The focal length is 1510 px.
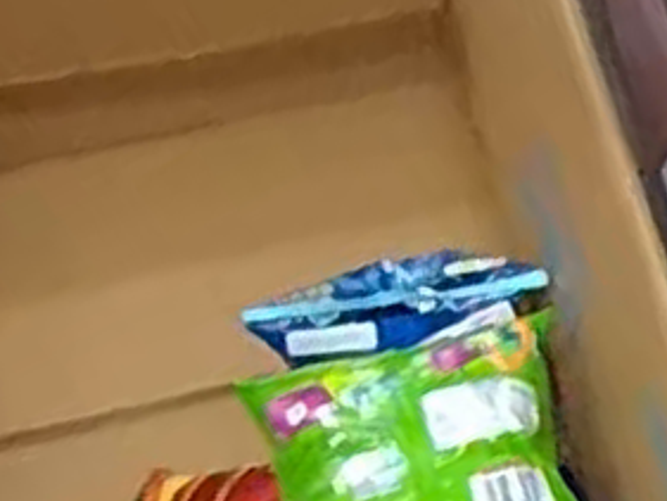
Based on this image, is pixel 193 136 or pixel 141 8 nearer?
pixel 141 8

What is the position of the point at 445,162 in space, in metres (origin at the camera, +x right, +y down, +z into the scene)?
(0.085, -0.066, 1.150)

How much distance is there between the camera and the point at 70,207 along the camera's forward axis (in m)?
1.159

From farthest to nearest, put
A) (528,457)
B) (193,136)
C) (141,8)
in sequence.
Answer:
(193,136) > (141,8) > (528,457)

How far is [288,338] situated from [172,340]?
32.2cm

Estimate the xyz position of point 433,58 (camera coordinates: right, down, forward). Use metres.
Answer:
(0.073, -0.140, 1.114)

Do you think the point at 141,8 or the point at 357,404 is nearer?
the point at 357,404

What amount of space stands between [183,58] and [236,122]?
8.0cm

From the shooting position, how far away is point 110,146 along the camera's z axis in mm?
1149

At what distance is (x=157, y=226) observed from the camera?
1.163m

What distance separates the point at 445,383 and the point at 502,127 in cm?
43.6

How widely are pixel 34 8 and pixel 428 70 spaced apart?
0.923 ft

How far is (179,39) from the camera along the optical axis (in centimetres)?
106.9

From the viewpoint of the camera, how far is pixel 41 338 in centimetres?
116.0

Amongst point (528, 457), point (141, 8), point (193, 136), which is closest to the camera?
point (528, 457)

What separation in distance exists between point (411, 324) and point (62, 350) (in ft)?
1.288

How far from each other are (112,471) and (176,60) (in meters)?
0.289

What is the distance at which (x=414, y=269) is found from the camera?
34.47 inches

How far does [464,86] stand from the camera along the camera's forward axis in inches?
44.29

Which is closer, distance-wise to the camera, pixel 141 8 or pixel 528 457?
pixel 528 457

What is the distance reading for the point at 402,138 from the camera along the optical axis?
3.774ft

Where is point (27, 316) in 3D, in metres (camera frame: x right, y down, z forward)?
(-0.227, 0.050, 1.159)

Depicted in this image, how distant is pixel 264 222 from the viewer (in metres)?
1.164
